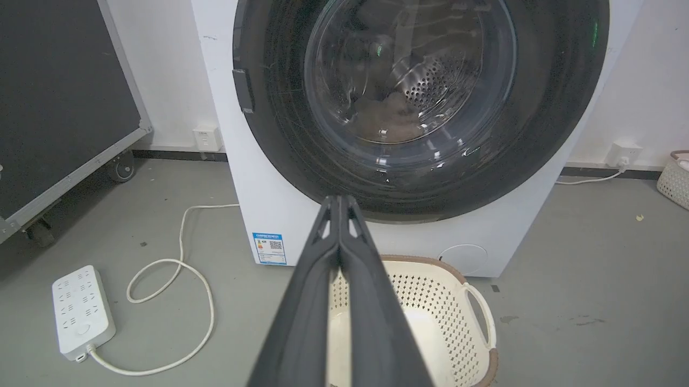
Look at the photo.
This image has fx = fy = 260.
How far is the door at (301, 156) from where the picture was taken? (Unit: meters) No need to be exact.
It's roughly 0.44 m from the lens.

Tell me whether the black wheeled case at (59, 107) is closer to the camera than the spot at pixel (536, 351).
No

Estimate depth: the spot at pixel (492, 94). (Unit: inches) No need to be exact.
The depth is 15 in.

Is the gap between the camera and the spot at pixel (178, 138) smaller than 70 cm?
No

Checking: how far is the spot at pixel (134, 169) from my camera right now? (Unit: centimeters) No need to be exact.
That's 106 cm.

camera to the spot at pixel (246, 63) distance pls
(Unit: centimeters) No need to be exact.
It's about 36 cm away.

